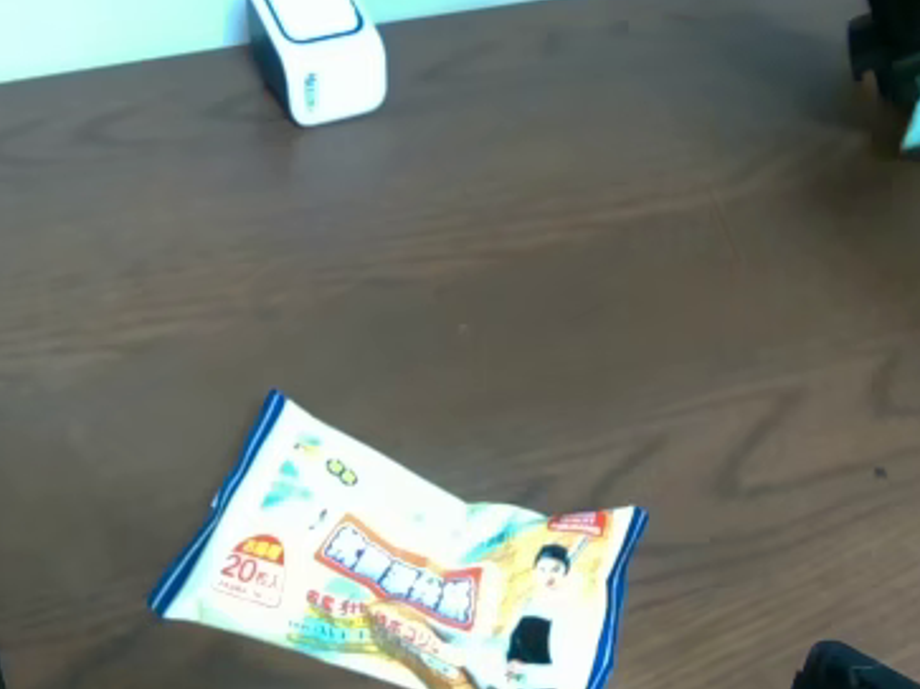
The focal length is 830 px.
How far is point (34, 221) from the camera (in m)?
0.59
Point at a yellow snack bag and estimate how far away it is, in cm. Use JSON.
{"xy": [444, 594], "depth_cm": 41.4}
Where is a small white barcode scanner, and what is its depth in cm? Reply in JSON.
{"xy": [315, 36], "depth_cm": 65.0}
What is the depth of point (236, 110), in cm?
69.2
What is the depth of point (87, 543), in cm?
43.5
